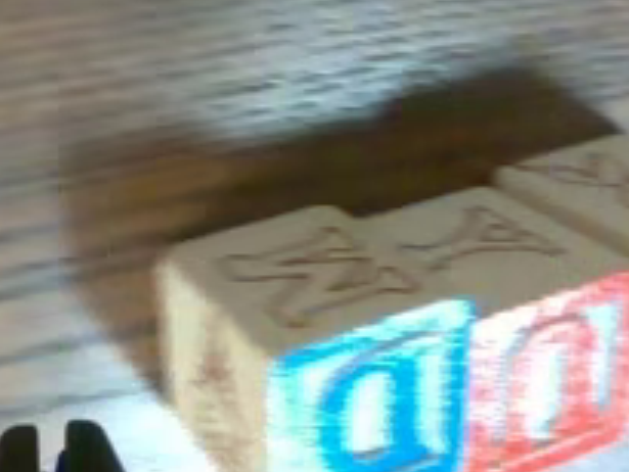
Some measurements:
The spot at pixel (228,449) is how far from the camera?
Options: 2.1 inches | 3.4 inches | 5.6 inches | 1.3 inches
Answer:
5.6 inches
If you stretched a string from the spot at pixel (547,44) straight to the spot at pixel (458,301), how long would it be?
Options: 0.9 inches | 1.4 inches | 0.6 inches | 2.1 inches
Answer:
2.1 inches
How far into the scene is the spot at pixel (452,170), counting from the camera?
Options: 13.8 inches | 3.3 inches | 28.2 inches | 6.7 inches
Answer:
6.7 inches
What's the camera depth reading for the spot at pixel (547,44)?
Options: 10.8 inches | 4.2 inches | 6.8 inches
Answer:
6.8 inches
Between the spot at pixel (360,84) and the spot at pixel (47,133), which is at greater depth?
Options: the spot at pixel (47,133) | the spot at pixel (360,84)
Answer:
the spot at pixel (360,84)
For the log: distance between the spot at pixel (452,170) and the spot at pixel (47,133)?
Options: 2.8 inches | 1.5 inches
Answer:
2.8 inches
How far do you reckon the spot at pixel (228,449) is from the spot at pixel (360,84)?
Options: 4.7 inches | 1.1 inches | 0.5 inches | 2.2 inches
Answer:
2.2 inches
If I'm looking through this camera, how far away is the spot at pixel (225,301)?
Options: 9.0 inches | 5.3 inches
Answer:
5.3 inches
